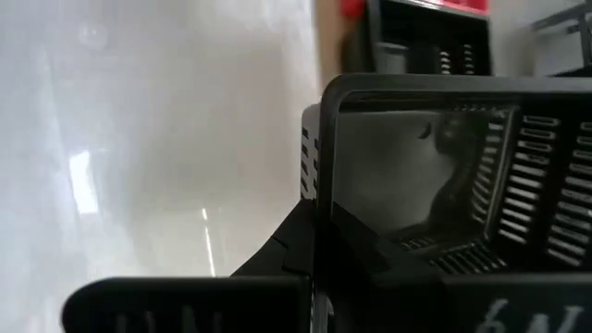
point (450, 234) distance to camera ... 19.9cm
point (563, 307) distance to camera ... 3.7cm
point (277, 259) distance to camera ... 6.4cm
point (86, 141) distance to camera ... 31.9cm
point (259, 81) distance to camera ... 41.1cm
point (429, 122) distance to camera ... 17.7cm
